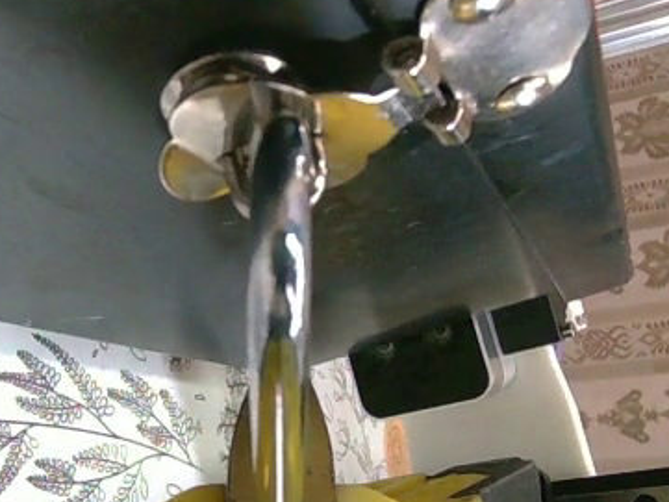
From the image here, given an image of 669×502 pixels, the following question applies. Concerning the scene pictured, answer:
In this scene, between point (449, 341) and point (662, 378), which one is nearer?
point (449, 341)

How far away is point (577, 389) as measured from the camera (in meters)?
0.70

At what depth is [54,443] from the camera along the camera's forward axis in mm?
144

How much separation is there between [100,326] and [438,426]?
0.11m

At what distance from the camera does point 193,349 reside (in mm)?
162

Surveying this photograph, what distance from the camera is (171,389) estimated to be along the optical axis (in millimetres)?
186

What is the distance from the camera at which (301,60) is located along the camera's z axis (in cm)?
7.0

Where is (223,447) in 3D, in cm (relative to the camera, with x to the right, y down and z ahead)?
(-3.2, 5.6, 20.3)

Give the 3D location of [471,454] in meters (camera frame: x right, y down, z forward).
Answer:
(0.039, 0.059, 0.209)

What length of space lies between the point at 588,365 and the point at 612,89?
293 millimetres

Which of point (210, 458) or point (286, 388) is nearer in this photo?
point (286, 388)

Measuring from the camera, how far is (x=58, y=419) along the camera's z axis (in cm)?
14.7

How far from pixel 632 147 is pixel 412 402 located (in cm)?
63.5

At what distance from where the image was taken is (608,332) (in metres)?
0.71

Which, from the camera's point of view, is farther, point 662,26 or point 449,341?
point 662,26

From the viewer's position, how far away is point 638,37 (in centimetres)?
77.4

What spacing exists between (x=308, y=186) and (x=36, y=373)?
10.1 centimetres

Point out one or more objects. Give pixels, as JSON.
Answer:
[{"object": "silver metal fitting", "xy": [223, 130]}]
